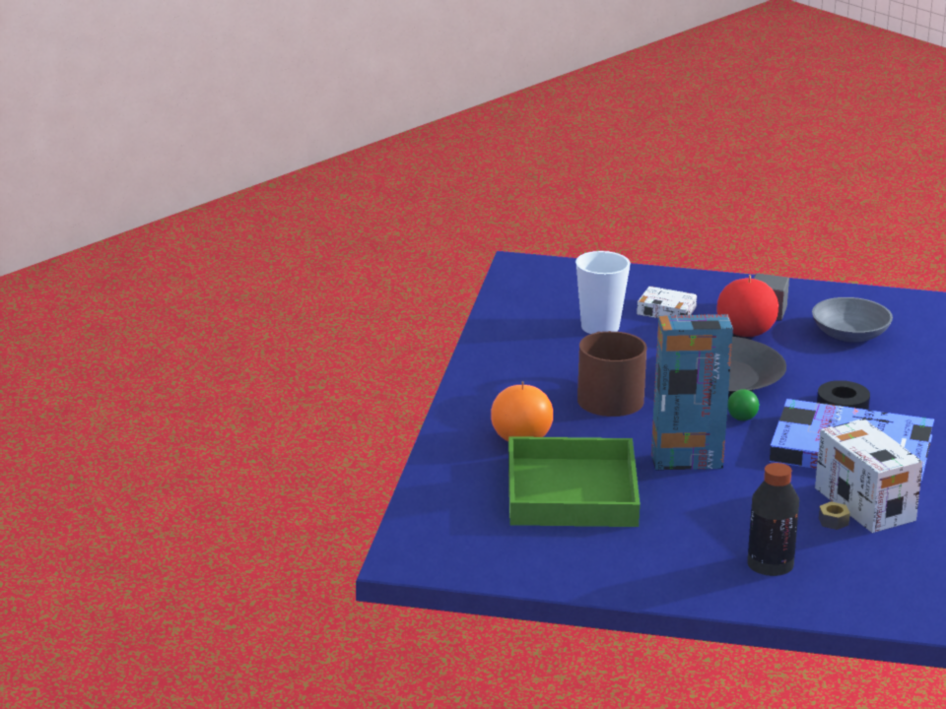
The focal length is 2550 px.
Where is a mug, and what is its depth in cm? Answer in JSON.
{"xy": [611, 373], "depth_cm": 319.4}
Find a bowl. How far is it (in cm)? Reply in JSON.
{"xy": [851, 318], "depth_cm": 346.9}
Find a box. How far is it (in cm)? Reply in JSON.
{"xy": [868, 475], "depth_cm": 295.7}
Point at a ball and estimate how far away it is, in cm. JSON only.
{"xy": [743, 405], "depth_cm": 319.2}
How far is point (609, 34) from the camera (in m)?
6.65
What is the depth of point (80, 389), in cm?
497.7
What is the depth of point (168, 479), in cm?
467.0
